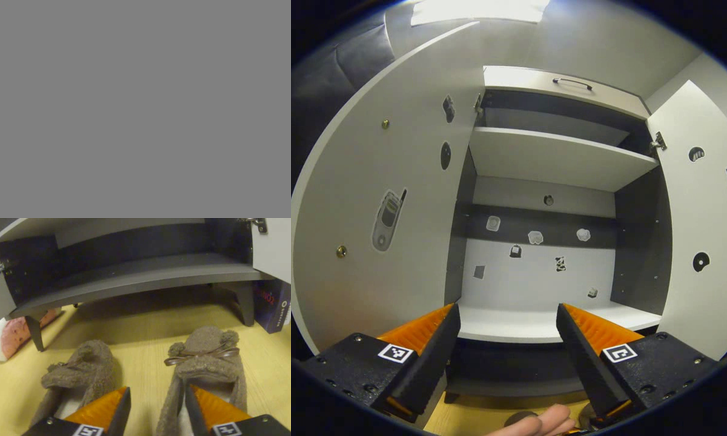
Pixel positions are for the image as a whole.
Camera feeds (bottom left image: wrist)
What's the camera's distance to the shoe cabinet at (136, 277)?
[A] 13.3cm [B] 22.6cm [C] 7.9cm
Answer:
B
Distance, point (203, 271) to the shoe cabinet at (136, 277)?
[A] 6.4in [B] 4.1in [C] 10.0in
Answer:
B
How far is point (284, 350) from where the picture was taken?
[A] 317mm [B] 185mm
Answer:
B
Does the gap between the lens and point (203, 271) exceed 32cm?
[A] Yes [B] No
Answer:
B
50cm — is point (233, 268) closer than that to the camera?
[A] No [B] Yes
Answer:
B
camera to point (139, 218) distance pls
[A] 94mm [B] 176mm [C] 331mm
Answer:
C
